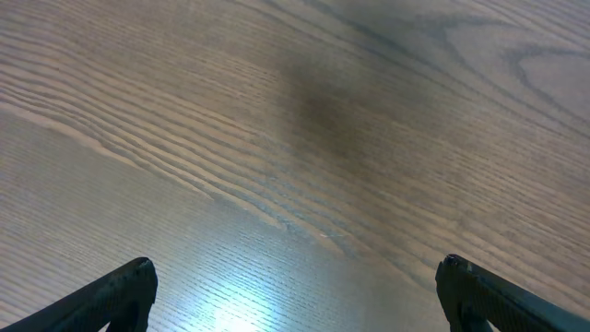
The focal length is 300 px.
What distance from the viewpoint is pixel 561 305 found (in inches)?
11.18

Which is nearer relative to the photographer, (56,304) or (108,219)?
(56,304)

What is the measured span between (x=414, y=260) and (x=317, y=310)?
104mm

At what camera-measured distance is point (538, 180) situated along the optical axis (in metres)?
0.300

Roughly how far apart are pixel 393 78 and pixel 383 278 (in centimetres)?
20.2

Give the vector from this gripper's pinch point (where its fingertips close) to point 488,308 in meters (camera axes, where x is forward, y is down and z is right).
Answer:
(-0.025, 0.000, 0.046)

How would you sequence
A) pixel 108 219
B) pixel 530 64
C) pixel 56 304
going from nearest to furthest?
pixel 56 304 < pixel 108 219 < pixel 530 64

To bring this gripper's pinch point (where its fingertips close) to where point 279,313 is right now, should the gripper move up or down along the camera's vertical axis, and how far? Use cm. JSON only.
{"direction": "down", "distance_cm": 10.4}

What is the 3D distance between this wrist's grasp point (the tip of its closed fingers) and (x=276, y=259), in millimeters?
201

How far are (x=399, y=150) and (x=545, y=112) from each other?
160 millimetres

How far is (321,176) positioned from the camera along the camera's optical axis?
0.299m

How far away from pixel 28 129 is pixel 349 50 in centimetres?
34.2

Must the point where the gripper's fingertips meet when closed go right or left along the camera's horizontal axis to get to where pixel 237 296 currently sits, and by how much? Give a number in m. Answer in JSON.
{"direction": "left", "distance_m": 0.056}

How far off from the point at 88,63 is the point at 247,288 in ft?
0.936

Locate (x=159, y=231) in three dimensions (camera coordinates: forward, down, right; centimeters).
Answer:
(29.0, 6.3, -13.4)

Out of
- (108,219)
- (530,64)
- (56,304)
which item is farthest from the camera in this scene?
(530,64)

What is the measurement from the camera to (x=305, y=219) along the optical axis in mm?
293

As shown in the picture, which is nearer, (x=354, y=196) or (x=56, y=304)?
(x=56, y=304)

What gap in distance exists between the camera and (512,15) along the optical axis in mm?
322

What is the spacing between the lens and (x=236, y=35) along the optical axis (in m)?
0.318

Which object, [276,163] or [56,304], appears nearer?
[56,304]

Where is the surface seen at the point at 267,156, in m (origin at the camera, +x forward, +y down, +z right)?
(0.301, -0.010, -0.030)

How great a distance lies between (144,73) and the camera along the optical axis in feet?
1.024

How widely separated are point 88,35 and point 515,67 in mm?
457

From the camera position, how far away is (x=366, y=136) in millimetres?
304

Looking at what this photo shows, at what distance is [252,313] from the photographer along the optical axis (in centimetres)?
28.1

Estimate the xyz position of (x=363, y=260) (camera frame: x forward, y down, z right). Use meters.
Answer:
(0.288, 0.091, 0.064)
